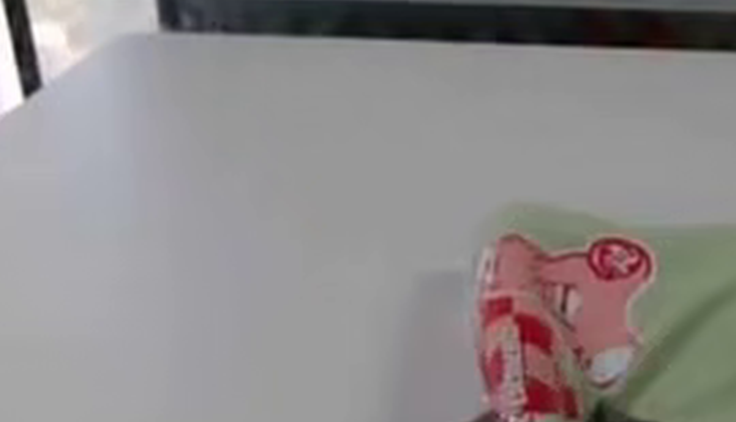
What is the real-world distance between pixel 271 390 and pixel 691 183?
0.675 feet

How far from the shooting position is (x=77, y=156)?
0.412 meters

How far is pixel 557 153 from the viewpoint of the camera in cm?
39.8

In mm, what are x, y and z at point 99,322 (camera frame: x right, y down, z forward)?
(-84, 36, 300)

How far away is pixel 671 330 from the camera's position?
0.842 feet

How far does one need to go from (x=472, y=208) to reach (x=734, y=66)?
0.739ft

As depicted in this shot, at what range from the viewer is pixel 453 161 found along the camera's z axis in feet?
1.300

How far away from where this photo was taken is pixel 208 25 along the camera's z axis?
137.3cm

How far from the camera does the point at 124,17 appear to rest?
1760 mm

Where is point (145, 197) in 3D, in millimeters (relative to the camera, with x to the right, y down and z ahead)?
(-87, -5, 377)

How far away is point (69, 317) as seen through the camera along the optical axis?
0.991ft

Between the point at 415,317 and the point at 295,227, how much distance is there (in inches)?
3.00

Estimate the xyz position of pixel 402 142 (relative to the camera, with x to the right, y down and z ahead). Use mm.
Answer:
(17, -31, 415)

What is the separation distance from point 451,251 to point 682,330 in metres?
0.098

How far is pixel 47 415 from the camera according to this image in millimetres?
260

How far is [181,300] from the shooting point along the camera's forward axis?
0.309 meters
